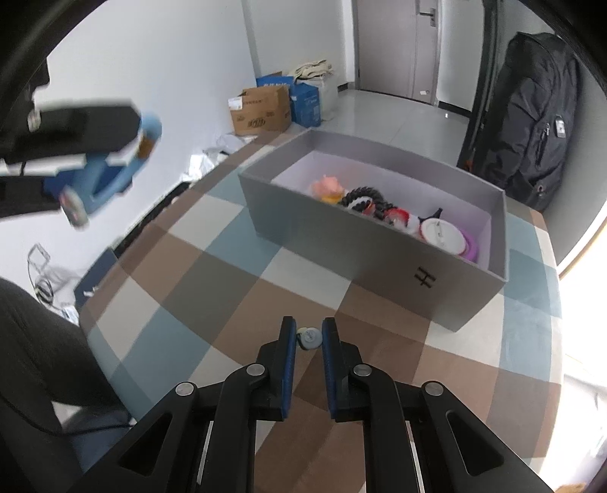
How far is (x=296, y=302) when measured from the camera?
6.34 inches

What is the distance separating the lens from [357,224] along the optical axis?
122mm

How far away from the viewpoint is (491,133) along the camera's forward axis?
0.316 m

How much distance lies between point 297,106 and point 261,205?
1199 millimetres

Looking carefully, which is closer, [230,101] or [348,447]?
[348,447]

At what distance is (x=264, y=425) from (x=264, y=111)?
1.148 metres

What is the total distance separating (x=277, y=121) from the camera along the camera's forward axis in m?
0.951

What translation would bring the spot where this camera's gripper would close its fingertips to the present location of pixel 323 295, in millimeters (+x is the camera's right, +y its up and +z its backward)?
(8, 14, -34)

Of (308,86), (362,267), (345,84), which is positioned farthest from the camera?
(345,84)

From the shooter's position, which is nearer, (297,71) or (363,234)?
(363,234)

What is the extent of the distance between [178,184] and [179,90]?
0.452 metres

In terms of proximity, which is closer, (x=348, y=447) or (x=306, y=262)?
(x=348, y=447)

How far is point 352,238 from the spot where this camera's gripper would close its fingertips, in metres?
0.056

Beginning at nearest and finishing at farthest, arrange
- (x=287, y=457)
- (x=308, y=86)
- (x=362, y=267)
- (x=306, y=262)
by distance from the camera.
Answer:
(x=287, y=457), (x=362, y=267), (x=306, y=262), (x=308, y=86)

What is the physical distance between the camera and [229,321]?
0.155 metres

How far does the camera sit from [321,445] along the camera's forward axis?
10.2 cm

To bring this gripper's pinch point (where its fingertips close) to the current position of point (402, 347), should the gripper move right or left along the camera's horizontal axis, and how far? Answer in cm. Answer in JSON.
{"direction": "right", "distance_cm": 5.8}

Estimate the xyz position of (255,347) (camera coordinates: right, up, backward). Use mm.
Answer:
(-35, -55, -142)

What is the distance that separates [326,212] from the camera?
0.426 feet

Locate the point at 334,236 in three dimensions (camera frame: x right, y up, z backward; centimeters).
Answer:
(1.5, 1.7, -14.2)

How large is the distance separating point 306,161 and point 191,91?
0.996 metres

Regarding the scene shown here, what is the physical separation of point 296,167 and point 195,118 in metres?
0.998

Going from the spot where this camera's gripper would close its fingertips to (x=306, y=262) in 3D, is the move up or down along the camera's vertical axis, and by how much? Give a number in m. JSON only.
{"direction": "up", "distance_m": 0.038}

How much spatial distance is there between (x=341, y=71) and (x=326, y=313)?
253.5 centimetres

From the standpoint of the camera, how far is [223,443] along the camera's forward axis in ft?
0.146

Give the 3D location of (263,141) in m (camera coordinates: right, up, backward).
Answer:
(-0.070, 0.187, -0.319)

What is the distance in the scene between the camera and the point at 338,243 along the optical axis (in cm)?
14.5
